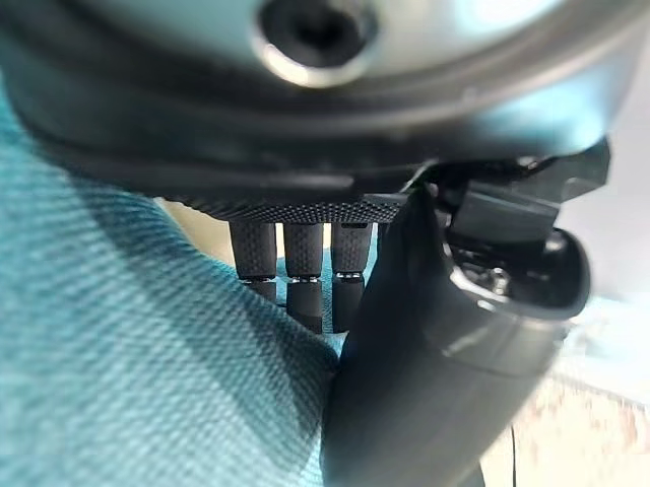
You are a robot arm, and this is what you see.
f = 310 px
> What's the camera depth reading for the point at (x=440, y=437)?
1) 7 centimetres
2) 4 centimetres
1
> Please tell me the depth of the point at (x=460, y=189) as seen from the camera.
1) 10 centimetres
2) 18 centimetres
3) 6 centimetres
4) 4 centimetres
3
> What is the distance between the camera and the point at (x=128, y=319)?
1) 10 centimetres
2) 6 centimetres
2
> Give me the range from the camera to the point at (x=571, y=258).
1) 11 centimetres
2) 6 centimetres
2
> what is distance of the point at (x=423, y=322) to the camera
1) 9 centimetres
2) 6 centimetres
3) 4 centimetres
2
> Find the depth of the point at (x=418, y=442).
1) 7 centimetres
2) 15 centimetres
1
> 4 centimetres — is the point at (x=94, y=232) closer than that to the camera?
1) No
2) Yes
1
